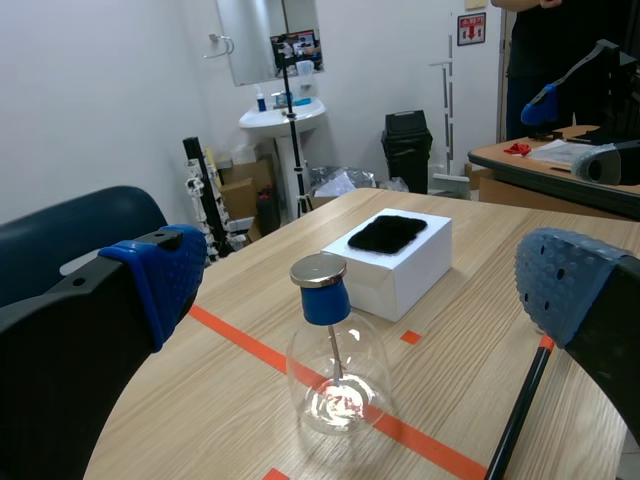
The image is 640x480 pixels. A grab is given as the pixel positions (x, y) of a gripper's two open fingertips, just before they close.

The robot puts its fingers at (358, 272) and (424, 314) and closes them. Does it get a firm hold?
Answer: No

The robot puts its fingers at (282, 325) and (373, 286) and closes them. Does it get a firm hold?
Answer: Yes

